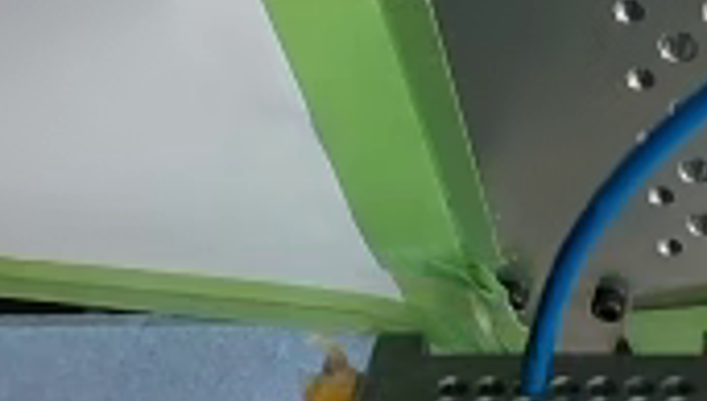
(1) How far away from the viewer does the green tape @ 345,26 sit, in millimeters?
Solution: 315 mm
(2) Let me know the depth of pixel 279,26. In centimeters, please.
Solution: 32.4 cm
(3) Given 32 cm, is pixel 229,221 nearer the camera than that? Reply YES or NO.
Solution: NO
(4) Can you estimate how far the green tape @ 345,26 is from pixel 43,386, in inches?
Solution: 9.6 in
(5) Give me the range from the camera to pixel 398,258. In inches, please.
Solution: 15.1 in
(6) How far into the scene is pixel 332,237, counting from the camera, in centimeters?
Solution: 38.9 cm
